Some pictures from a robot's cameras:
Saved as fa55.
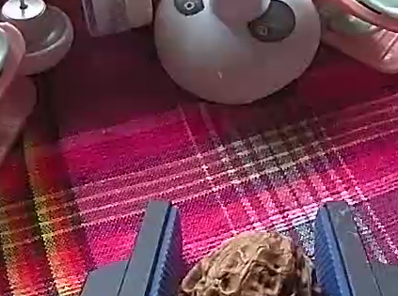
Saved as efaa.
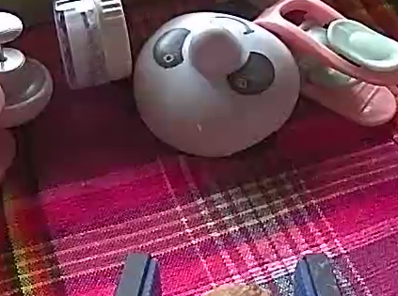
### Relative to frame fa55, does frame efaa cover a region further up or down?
Up.

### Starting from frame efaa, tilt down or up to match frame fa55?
Down.

